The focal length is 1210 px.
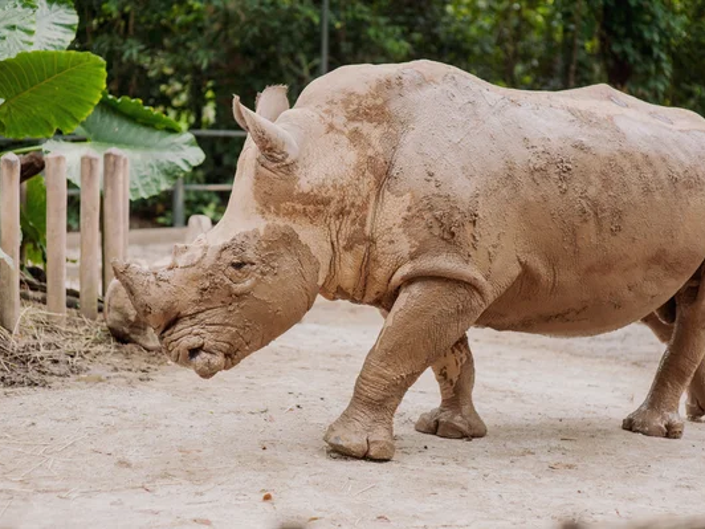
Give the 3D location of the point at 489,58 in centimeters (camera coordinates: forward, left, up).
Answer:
(1841, -209, 313)

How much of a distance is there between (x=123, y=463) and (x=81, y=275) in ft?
9.70

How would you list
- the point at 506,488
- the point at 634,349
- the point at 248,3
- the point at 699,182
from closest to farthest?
the point at 506,488, the point at 699,182, the point at 634,349, the point at 248,3

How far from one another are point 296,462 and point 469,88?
1728 millimetres

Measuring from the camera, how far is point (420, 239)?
15.6ft

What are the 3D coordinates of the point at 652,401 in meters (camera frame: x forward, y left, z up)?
(5.78, -1.44, -0.65)

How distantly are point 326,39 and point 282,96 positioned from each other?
1019 centimetres

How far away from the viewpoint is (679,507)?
14.4 feet

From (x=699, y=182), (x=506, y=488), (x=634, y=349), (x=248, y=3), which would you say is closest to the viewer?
(x=506, y=488)

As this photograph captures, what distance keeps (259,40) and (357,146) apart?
1191 cm

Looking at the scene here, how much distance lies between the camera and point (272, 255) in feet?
15.7

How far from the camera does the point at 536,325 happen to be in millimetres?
5338

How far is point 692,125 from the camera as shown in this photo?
18.6 ft

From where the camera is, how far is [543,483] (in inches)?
184

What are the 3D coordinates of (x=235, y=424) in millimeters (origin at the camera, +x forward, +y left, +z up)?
(5491, 532, -727)

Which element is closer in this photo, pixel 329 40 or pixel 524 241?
pixel 524 241

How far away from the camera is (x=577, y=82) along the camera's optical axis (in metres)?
17.9

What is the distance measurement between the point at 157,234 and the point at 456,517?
10.7m

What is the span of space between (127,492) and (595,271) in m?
2.19

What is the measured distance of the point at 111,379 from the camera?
21.0 feet

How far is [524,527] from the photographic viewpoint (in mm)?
3993

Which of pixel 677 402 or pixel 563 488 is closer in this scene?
pixel 563 488

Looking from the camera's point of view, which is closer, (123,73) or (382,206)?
(382,206)
